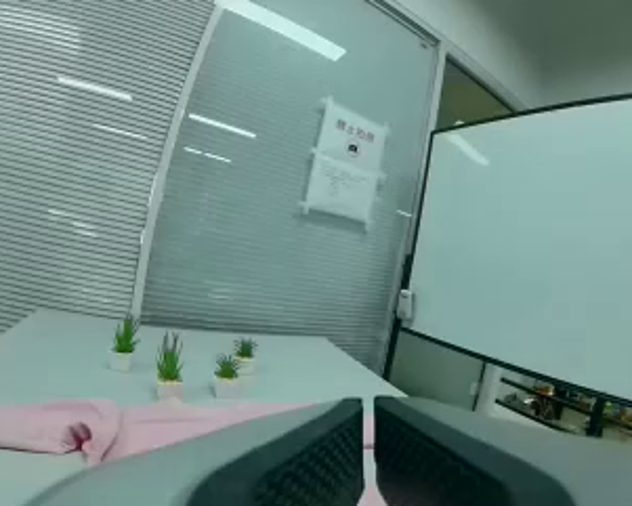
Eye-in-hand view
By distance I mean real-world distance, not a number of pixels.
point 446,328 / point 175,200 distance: 106.9 cm.
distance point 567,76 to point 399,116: 178.4 cm.
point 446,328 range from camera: 109.7 cm.
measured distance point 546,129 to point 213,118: 116.6 cm.
